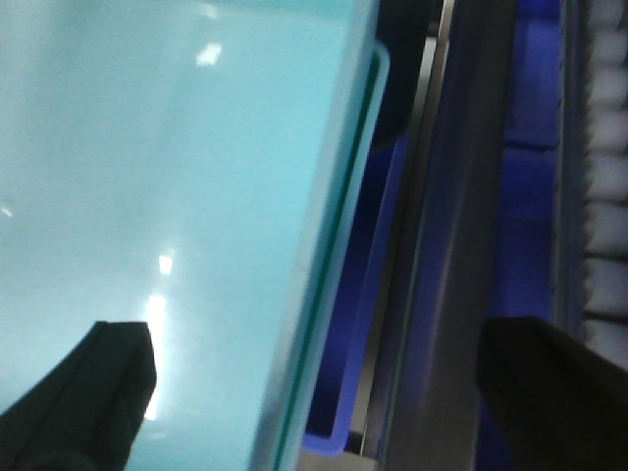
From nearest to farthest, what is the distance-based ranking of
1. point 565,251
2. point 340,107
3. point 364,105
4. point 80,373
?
point 80,373, point 340,107, point 364,105, point 565,251

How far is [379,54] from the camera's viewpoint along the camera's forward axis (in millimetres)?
215

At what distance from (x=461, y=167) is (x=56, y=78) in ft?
0.731

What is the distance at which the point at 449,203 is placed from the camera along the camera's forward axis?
0.273 metres

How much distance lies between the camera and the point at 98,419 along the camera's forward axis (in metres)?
0.080

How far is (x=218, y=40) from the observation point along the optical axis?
247 mm

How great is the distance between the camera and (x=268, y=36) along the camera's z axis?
9.63 inches

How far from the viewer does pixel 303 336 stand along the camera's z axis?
17.0 cm

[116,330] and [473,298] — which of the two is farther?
[473,298]

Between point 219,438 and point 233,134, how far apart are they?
13.7 cm

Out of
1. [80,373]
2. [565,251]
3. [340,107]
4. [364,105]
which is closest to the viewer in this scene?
[80,373]

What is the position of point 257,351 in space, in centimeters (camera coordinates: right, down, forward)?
(-2.5, 5.8, 21.3)

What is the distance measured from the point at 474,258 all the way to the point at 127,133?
189mm

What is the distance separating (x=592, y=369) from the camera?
3.34 inches

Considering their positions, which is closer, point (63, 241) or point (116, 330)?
point (116, 330)

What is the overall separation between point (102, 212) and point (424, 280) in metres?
0.166

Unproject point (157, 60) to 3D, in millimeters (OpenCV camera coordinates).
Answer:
(-79, -80, 246)

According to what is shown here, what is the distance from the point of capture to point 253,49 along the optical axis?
9.63 inches

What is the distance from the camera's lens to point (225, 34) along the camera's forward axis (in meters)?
0.248

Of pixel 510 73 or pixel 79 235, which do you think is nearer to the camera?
pixel 79 235

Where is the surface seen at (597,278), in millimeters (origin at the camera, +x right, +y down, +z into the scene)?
(149, 31, 259)

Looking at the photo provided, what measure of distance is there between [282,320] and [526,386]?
84 millimetres

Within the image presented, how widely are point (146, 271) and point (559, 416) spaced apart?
0.186 meters
